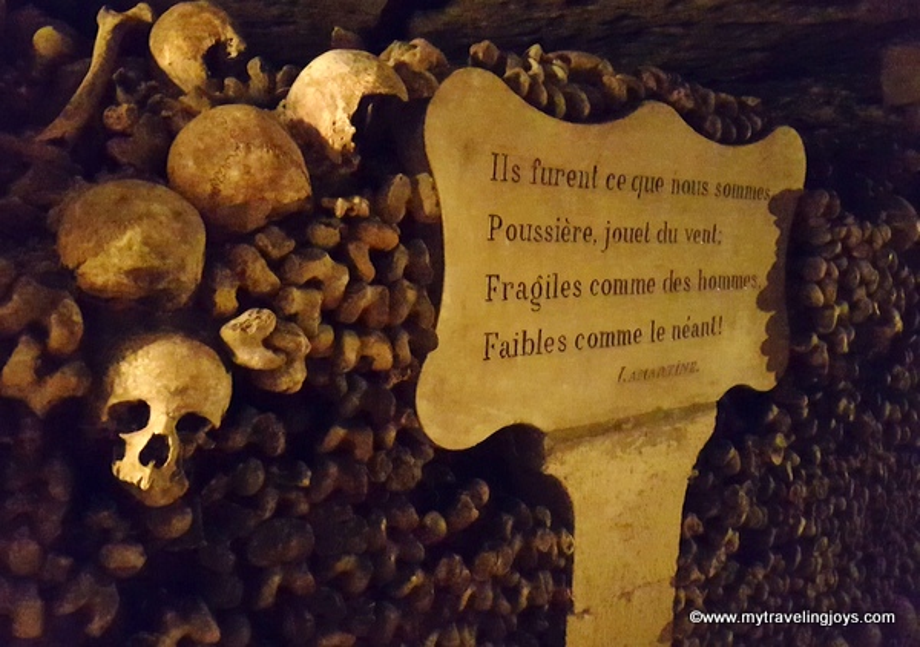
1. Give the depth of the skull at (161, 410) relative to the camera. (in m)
1.176 metres
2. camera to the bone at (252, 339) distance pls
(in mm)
1236 millimetres
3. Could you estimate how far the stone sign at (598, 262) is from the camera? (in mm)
1615 millimetres
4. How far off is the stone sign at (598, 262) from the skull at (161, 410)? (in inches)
25.6 inches
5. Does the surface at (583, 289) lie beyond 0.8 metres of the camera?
yes
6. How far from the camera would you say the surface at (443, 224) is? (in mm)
1430 millimetres
